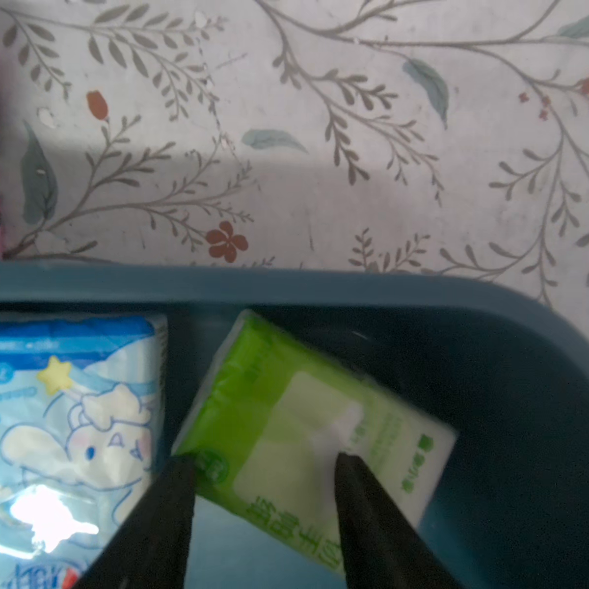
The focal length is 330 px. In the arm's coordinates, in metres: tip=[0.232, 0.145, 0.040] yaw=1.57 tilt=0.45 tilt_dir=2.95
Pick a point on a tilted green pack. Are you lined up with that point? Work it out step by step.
Tilted green pack: pixel (306, 402)
Going straight down, the gripper lands at: (265, 477)
Offset right in the picture ≈ 0.011 m
Offset up in the picture ≈ 0.022 m
Picture right, in the arm's axes = (cos(yaw), sin(yaw)) = (cos(1.57), sin(1.57)) = (0.001, 1.000)
Picture up, in the arm's axes = (-sin(yaw), cos(yaw)) = (-1.000, 0.001)
Move = offset right × picture right + offset up × picture up = 0.011 × (0.001, 1.000) + 0.022 × (-1.000, 0.001) = (-0.022, 0.011) m
New position = tip + move = (0.232, 0.145) + (-0.022, 0.011) = (0.210, 0.156) m
Distance to move = √((-0.022)² + 0.011²) = 0.025 m
Lined up (within 0.02 m)? 0.025 ≥ 0.02, so no
